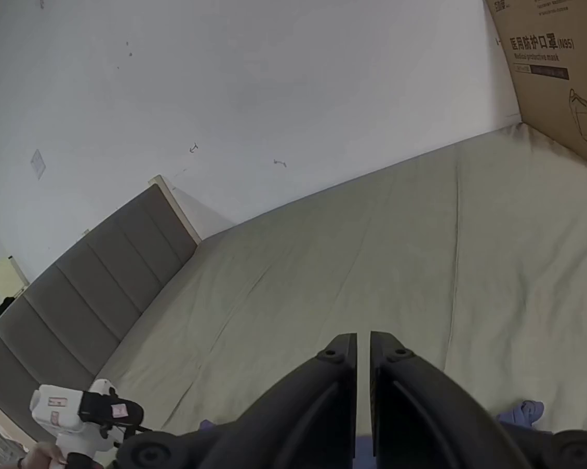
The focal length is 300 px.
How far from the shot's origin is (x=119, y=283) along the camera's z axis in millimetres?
1002

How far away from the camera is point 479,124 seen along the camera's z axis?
84.3cm

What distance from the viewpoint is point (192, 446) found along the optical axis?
0.058 meters

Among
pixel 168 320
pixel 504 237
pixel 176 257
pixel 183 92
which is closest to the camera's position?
pixel 504 237

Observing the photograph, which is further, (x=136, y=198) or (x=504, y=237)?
(x=136, y=198)

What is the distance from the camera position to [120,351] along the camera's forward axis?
33.60 inches

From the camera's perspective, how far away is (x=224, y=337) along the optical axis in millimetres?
622

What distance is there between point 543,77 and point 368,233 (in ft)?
2.133

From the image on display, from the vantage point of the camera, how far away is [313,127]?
1032 mm

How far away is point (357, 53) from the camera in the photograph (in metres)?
0.851

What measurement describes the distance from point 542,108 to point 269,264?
0.921m

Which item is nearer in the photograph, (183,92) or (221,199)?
(183,92)

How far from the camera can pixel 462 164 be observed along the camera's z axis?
72.6 cm

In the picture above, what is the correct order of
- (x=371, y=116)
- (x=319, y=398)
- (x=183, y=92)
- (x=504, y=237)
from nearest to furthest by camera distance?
(x=319, y=398), (x=504, y=237), (x=371, y=116), (x=183, y=92)

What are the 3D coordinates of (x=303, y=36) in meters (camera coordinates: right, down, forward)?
(0.003, -0.674, 0.865)

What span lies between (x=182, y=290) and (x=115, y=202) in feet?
2.996

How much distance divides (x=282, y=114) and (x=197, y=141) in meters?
0.404

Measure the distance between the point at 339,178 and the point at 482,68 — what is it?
0.671 m

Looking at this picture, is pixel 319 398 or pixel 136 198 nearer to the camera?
pixel 319 398

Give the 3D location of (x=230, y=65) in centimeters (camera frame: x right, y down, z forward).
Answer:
(-26.5, -62.2, 98.8)

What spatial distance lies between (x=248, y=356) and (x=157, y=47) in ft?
3.994

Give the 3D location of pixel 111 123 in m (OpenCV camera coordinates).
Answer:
(-0.950, -0.524, 1.270)

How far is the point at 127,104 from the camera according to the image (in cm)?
119.0
